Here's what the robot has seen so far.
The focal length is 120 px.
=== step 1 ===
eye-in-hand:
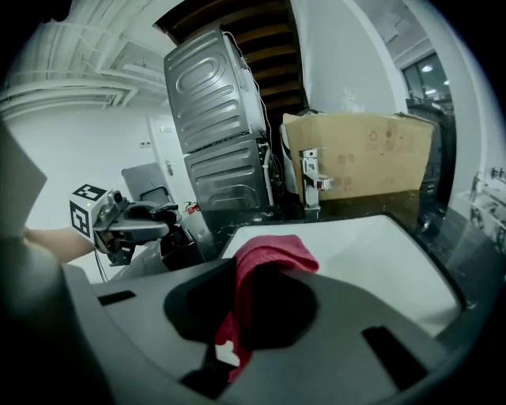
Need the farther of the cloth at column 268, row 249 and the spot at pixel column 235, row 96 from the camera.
the spot at pixel column 235, row 96

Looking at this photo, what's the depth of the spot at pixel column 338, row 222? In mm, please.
about 262 millimeters

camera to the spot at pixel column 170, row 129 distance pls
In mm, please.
about 2056 millimeters

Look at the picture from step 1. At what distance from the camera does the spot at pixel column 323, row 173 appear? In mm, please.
about 323 millimeters

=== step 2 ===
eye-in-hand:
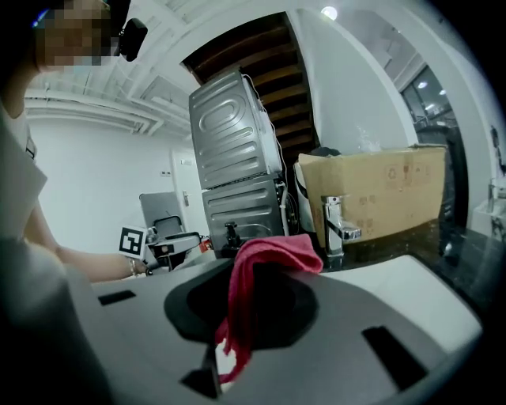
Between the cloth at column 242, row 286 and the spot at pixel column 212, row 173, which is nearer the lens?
the cloth at column 242, row 286

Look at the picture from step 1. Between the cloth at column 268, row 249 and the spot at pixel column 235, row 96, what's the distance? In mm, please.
about 714 millimeters

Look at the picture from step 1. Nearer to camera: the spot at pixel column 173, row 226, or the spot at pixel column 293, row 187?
the spot at pixel column 173, row 226

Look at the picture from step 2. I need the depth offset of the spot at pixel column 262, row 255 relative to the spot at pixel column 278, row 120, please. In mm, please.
about -1492 millimeters

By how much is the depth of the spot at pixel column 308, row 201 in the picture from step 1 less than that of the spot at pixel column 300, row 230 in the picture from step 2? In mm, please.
919 millimeters

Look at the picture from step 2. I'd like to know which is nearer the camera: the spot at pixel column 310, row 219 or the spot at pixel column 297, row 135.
the spot at pixel column 310, row 219

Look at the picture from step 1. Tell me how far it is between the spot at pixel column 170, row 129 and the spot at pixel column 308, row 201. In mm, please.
about 2938 millimeters

